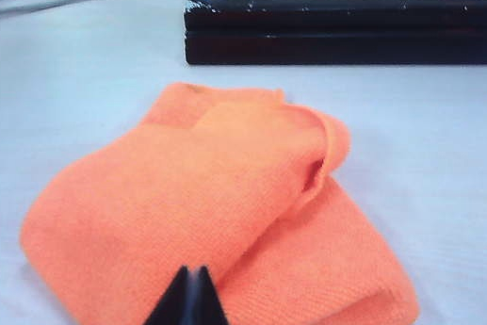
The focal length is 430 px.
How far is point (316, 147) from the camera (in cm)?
22.8
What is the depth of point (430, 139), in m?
0.30
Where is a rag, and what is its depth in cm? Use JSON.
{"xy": [219, 230], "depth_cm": 19.1}
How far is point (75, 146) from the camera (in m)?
0.30
